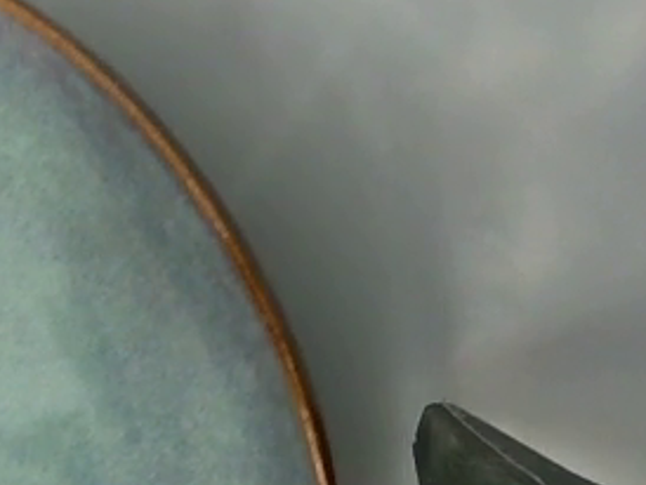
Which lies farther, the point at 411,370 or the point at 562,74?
the point at 411,370

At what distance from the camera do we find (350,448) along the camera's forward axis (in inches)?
6.61

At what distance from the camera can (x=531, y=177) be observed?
14.3 cm

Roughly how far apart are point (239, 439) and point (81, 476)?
41 mm

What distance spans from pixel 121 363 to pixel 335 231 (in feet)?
0.16

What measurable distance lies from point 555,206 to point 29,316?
0.10 metres

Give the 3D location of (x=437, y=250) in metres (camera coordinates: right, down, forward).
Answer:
(0.018, 0.002, 0.152)

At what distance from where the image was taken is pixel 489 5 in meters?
0.14

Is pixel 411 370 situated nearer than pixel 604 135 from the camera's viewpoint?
No

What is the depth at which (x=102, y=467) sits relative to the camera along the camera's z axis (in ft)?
0.60

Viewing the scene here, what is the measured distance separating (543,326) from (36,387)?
10.1 cm

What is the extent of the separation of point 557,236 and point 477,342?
2.2 cm

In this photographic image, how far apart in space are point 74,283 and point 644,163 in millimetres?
101

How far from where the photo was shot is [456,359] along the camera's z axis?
15.6cm

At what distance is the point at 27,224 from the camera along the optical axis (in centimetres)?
17.4

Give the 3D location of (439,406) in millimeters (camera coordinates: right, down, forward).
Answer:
(17, 25, 143)

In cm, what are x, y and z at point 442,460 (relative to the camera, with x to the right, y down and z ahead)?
(1.7, 3.2, 13.8)

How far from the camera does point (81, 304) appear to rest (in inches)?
6.84

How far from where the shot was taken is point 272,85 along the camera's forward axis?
15.7 cm

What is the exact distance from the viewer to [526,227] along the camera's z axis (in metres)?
0.14
